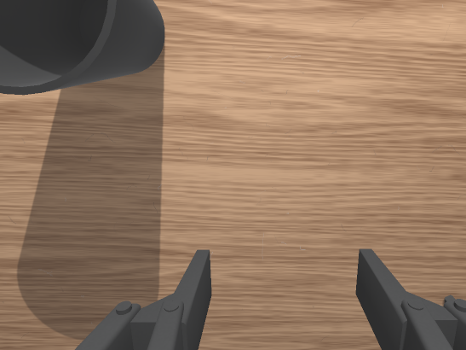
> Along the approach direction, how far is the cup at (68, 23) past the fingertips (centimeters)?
8.5
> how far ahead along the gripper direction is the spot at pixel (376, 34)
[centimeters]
10.3
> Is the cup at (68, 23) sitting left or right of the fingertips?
left
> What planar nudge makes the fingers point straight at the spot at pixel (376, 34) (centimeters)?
right 7.1 / up 11.9
